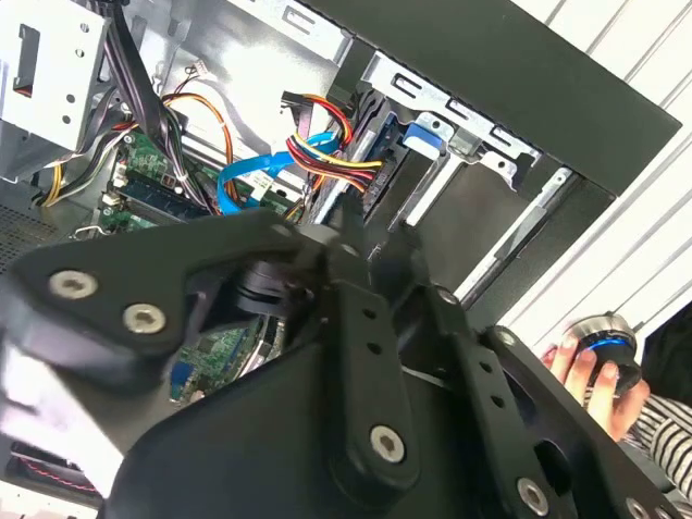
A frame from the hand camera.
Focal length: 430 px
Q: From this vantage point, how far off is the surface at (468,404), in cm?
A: Close to 8.2 cm.
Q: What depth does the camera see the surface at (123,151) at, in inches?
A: Depth: 13.2 in.
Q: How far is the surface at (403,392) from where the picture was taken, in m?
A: Roughly 0.074 m from the viewpoint.
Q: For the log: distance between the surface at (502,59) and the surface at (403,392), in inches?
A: 5.4 in or so.
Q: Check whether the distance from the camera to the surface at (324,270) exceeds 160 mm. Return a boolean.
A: False
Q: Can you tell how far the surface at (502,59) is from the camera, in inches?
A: About 6.2 in.
